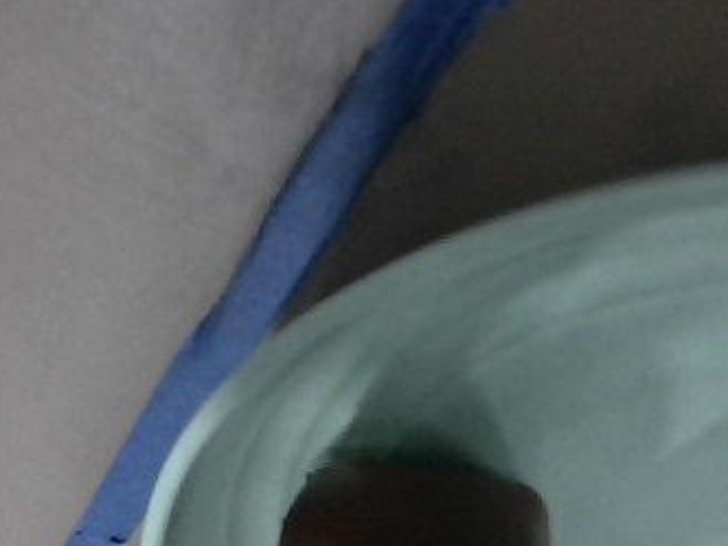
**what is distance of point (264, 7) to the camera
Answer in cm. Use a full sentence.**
Point (264, 7) sits 12.1 centimetres from the camera.

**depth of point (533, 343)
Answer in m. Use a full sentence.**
Point (533, 343) is at a depth of 0.136 metres.

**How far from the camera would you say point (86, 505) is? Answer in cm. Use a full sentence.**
From where the picture was taken, point (86, 505) is about 19.3 centimetres away.

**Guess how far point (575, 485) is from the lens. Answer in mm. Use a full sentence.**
The distance between the lens and point (575, 485) is 153 millimetres.

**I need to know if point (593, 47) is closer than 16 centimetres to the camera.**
Yes

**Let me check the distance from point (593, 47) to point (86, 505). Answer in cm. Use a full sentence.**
From point (593, 47) to point (86, 505) it is 13.1 centimetres.

